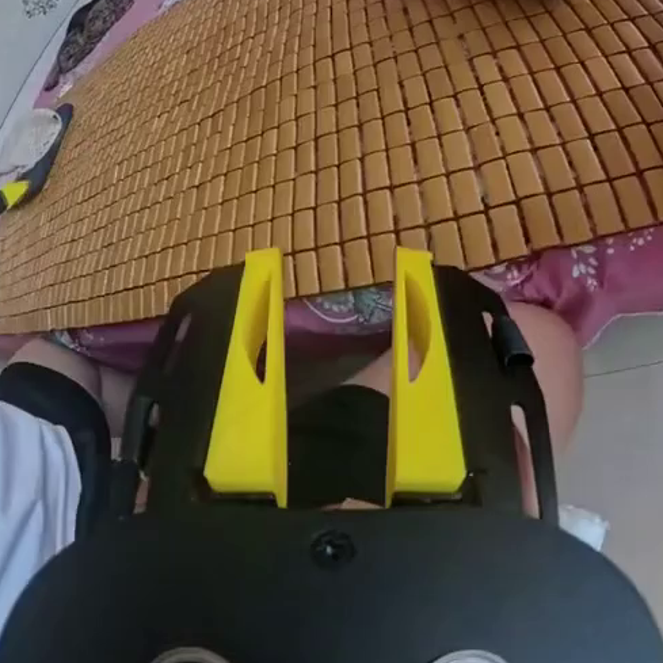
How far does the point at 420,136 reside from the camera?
0.268 m

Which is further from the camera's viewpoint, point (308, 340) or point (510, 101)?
point (308, 340)

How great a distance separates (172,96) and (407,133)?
1.407 feet

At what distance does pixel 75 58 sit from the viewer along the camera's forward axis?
3.005 ft

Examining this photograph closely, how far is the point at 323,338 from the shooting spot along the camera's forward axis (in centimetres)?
32.8

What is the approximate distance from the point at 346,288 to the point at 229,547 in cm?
24.0

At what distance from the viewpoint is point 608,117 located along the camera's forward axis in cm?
19.3

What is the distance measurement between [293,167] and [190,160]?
0.170 metres

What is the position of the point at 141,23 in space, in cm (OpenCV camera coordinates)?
(-52.0, -78.2, 70.8)

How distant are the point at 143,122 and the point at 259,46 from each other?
24.3 centimetres

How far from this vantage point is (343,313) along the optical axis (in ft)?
0.982

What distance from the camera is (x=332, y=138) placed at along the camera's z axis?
0.312 m

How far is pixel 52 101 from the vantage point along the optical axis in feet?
3.087

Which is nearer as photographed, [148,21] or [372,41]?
[372,41]

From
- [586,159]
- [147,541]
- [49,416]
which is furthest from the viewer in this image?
[49,416]

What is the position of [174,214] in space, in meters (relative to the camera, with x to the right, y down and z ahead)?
(-0.182, -0.127, 0.399)

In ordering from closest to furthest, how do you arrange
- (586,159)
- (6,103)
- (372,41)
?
(586,159) < (372,41) < (6,103)

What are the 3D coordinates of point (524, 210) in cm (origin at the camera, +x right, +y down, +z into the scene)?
(12.7, -7.4, 22.0)

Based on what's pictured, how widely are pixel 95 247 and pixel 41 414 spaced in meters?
0.252

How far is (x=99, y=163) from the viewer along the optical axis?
55.1 cm

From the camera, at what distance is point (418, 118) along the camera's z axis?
27.1 centimetres

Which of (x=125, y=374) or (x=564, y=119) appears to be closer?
(x=564, y=119)

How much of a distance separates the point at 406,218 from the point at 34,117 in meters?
1.098
